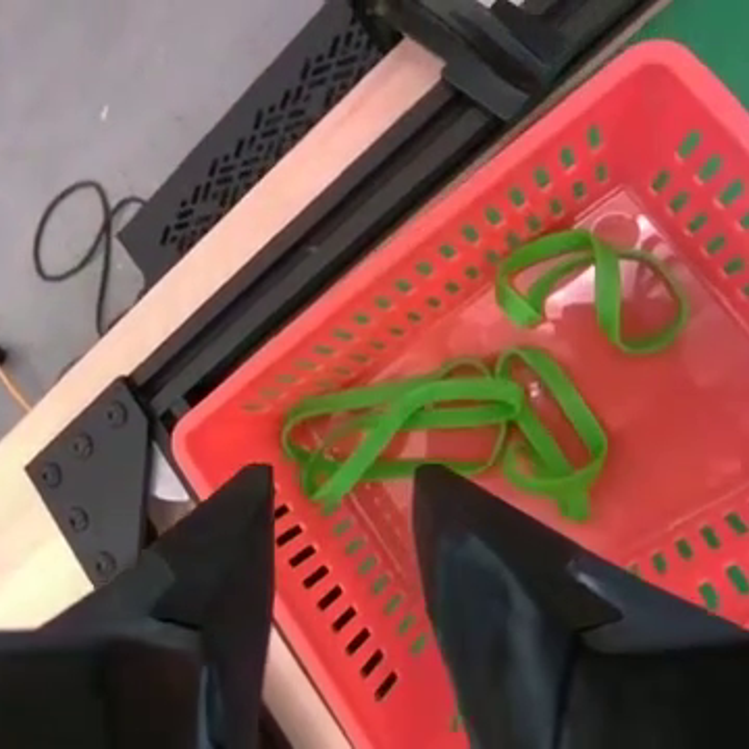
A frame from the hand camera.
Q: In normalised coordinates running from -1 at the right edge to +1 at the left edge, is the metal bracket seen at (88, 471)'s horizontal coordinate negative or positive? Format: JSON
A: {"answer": "positive"}
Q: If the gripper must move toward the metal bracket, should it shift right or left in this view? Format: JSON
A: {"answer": "left"}
